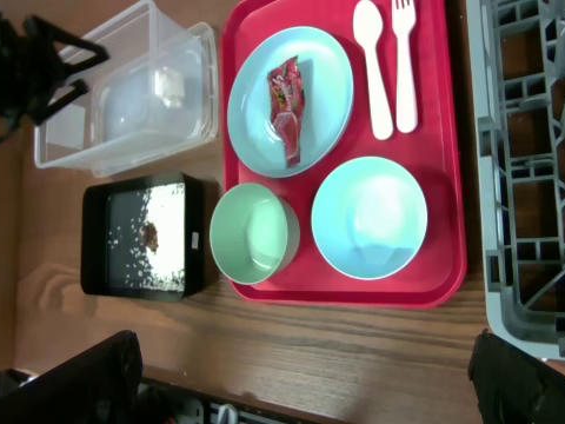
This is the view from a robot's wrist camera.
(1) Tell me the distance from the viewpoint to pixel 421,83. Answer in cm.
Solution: The camera is 38.7 centimeters from pixel 421,83.
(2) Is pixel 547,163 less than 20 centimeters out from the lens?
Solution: no
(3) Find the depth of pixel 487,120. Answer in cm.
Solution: It's roughly 26.6 centimeters from the lens.
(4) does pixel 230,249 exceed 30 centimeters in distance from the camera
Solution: yes
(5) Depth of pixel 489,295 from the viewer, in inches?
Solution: Estimated at 10.0 inches.
